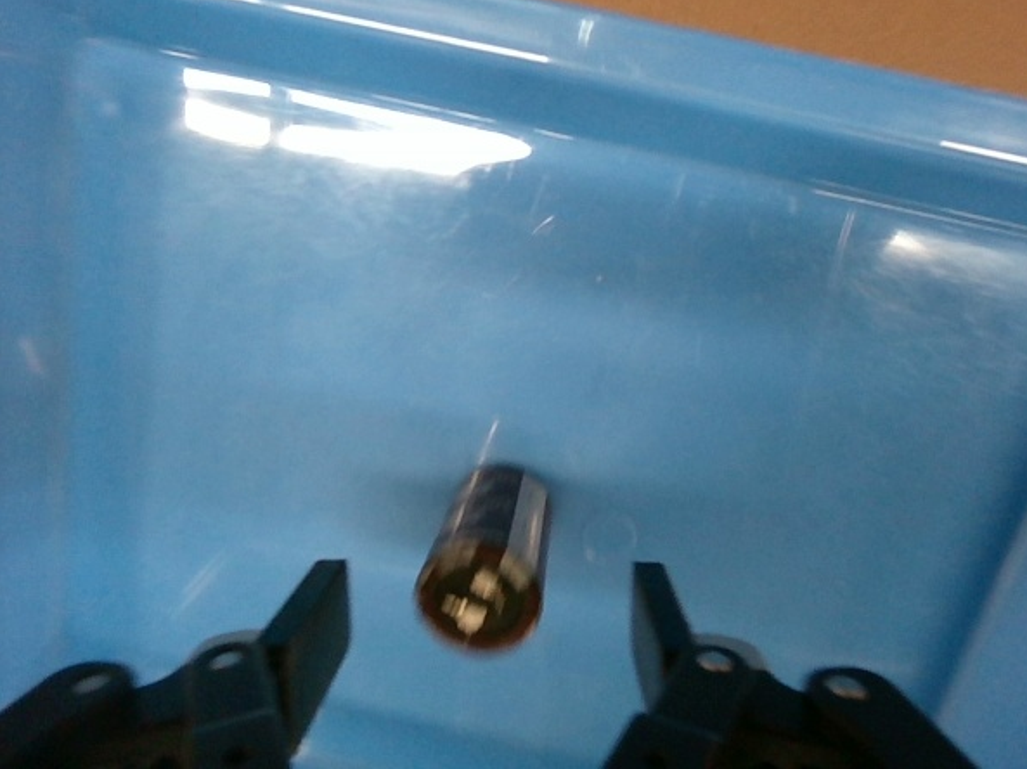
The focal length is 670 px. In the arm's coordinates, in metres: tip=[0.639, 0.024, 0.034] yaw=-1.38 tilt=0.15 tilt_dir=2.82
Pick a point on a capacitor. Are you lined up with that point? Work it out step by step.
Capacitor: at (482, 558)
Where the gripper would land: (488, 614)
Offset right in the image: about 0.001 m
Offset up in the image: about 0.021 m
Image right, in the arm's axes = (cos(yaw), sin(yaw)) = (cos(-1.38), sin(-1.38)) = (0.190, -0.982)
Image up, in the arm's axes = (-sin(yaw), cos(yaw)) = (0.982, 0.190)
Move = offset right * image right + offset up * image up = 0.001 * (0.190, -0.982) + 0.021 * (0.982, 0.190) = (0.021, 0.003) m
Target = tip + move = (0.639, 0.024) + (0.021, 0.003) = (0.660, 0.027) m
Length of the move = sqrt(0.021^2 + 0.003^2) = 0.021 m
Lined up (within 0.02 m)? 0.021 >= 0.02, so no
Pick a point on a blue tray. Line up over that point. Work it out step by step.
Blue tray: at (750, 284)
Where the gripper would land: (488, 614)
Offset right in the image: about 0.068 m
Offset up in the image: about 0.077 m
Image right, in the arm's axes = (cos(yaw), sin(yaw)) = (cos(-1.38), sin(-1.38)) = (0.190, -0.982)
Image up, in the arm's axes = (-sin(yaw), cos(yaw)) = (0.982, 0.190)
Move = offset right * image right + offset up * image up = 0.068 * (0.190, -0.982) + 0.077 * (0.982, 0.190) = (0.089, -0.052) m
Target = tip + move = (0.639, 0.024) + (0.089, -0.052) = (0.728, -0.028) m
Length of the move = sqrt(0.089^2 + (-0.052)^2) = 0.103 m
Lined up before the move (within 0.02 m)? 0.103 >= 0.02, so no
